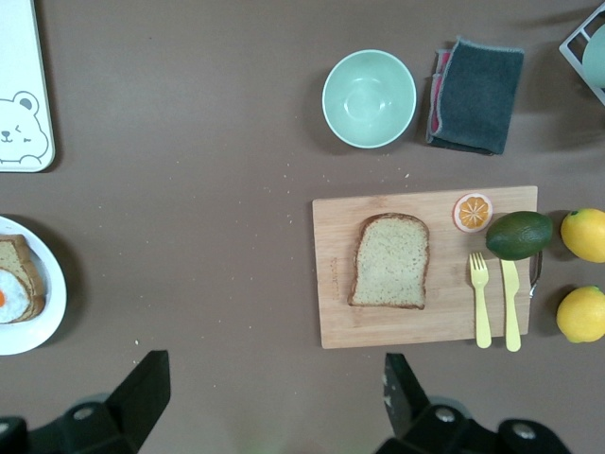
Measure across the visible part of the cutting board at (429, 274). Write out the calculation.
Physical size: about 23.7 cm
Edges: (423, 193), (434, 341)
Apparent size = sqrt((434 - 423)^2 + (341 - 193)^2) = 148 px
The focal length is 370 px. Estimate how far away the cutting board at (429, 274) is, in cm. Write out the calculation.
Distance from the camera = focal length * physical size / apparent size = 370 * 23.7 / 148 = 59.2 cm
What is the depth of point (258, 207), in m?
0.547
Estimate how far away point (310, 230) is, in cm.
55.5
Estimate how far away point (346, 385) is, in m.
0.612
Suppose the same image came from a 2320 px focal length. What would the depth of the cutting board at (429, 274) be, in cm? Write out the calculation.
Distance from the camera = focal length * physical size / apparent size = 2320 * 23.7 / 148 = 371.5 cm
